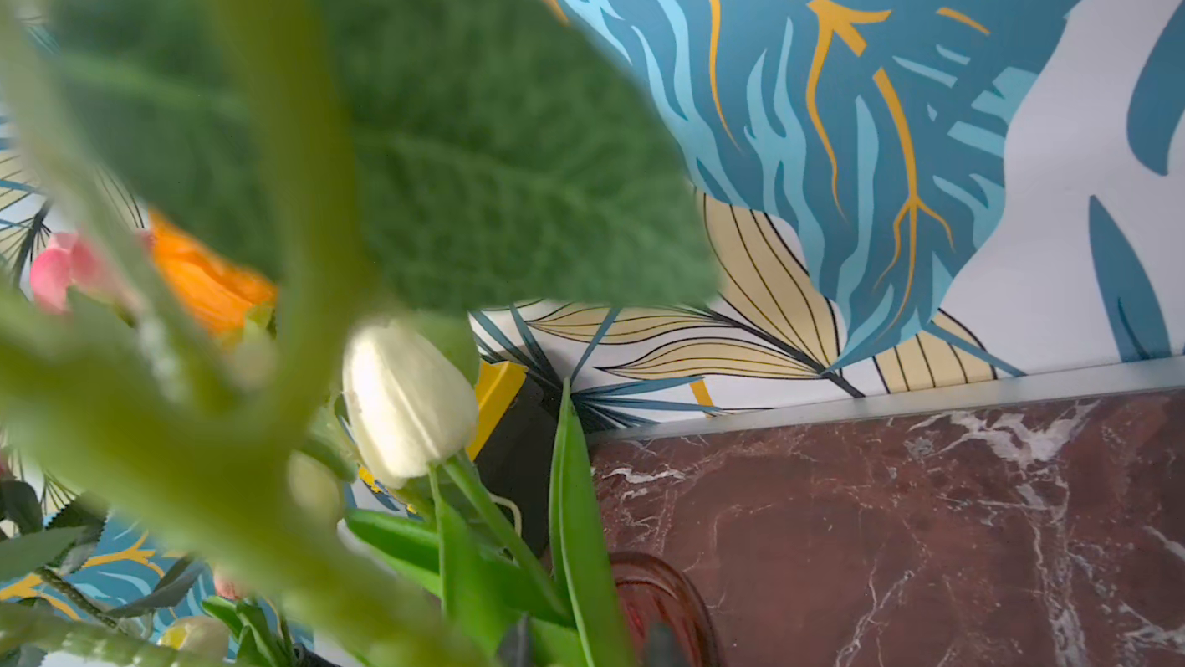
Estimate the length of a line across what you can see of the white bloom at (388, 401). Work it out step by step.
Real size ≈ 3.1 cm
Opposite edges: (349, 419), (459, 371)
Size in the image = √((459 - 349)² + (419 - 371)²) = 120 px
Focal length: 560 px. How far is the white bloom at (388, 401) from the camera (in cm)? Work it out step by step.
Depth = focal length · real size / size in the image = 560 · 3.1 / 120 = 14.5 cm
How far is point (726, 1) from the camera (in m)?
0.309
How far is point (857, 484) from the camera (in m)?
0.396
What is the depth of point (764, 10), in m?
0.303
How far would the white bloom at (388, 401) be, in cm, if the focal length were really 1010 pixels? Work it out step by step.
Depth = focal length · real size / size in the image = 1010 · 3.1 / 120 = 26.1 cm
